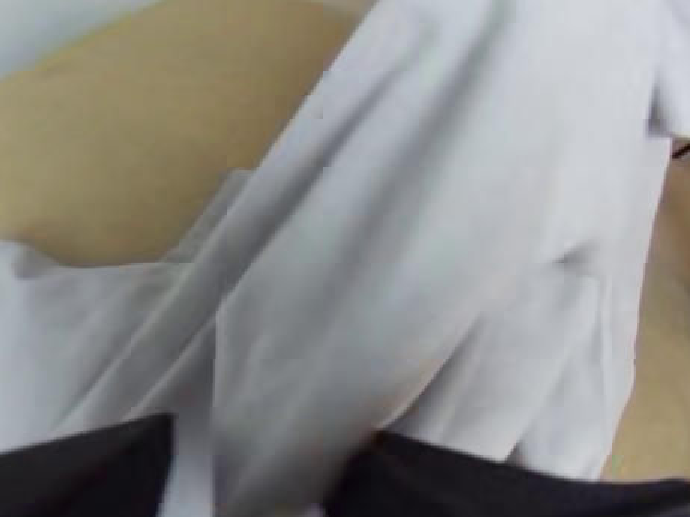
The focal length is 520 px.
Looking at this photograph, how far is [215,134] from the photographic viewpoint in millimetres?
381

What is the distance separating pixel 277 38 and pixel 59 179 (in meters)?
0.297

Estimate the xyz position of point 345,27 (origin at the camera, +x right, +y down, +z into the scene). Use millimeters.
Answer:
(9, -269, 567)

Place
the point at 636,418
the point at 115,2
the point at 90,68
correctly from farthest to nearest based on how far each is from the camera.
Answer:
the point at 115,2
the point at 90,68
the point at 636,418

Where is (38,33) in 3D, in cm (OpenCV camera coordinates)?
(-32.3, -25.8, 46.2)

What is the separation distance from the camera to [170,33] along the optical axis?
498 millimetres

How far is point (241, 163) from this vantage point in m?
0.362

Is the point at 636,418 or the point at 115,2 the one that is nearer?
the point at 636,418

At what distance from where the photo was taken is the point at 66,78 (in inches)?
16.30

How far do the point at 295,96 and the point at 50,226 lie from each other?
236 mm

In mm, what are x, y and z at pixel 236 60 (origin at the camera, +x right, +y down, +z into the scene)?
(-97, -192, 468)

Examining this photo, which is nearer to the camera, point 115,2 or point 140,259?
point 140,259

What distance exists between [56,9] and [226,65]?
22.8 cm

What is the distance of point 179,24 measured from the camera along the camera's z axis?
0.516 metres

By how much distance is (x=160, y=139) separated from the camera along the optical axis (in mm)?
368

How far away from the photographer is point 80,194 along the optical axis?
1.033ft

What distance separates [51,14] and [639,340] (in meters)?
0.634

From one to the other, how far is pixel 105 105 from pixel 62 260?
0.178 meters

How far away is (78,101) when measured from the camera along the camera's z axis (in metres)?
0.390

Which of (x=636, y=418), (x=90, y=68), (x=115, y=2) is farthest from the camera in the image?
(x=115, y=2)

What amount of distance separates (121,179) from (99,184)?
0.59 inches

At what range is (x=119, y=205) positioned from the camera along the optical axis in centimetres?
31.5

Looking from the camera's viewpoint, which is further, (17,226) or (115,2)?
(115,2)
